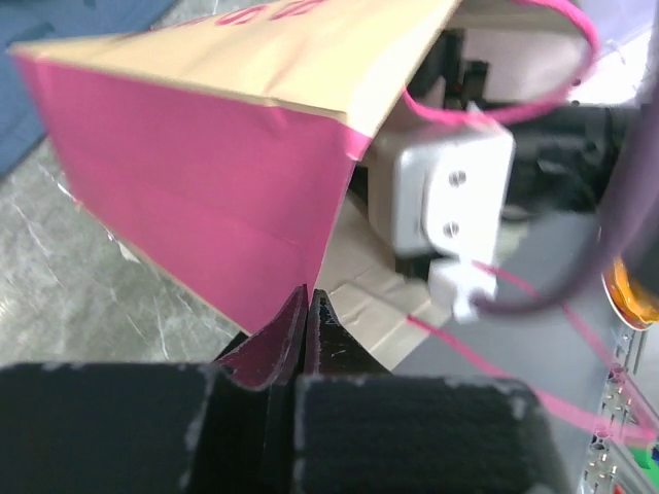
What distance is the point at column 651, row 255 from the camera at? 132 millimetres.
Let me know the depth of the point at column 287, row 337. 96 millimetres.
How far does the camera sit from the point at column 411, row 231? 147 millimetres.
